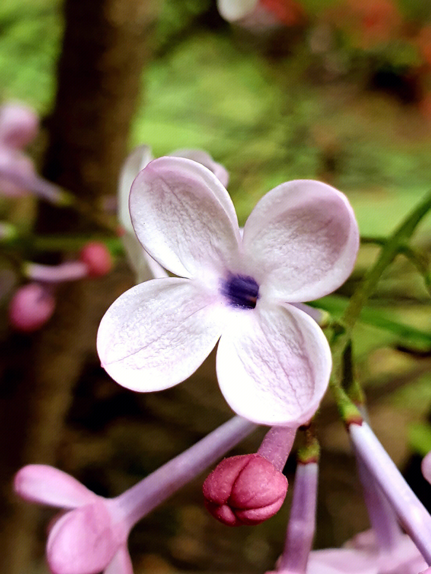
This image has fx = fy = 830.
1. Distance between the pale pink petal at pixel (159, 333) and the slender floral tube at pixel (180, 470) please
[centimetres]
approx. 1.5 cm
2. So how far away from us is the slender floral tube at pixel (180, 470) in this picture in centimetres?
approx. 6.0 cm
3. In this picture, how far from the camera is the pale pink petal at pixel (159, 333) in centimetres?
approx. 5.0 cm
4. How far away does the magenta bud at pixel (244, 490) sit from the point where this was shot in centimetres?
approx. 4.9 cm
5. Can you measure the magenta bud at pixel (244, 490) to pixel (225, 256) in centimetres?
approx. 1.4 cm
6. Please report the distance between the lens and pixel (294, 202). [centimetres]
approx. 4.7 cm
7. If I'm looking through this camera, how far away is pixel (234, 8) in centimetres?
approx. 6.5 cm
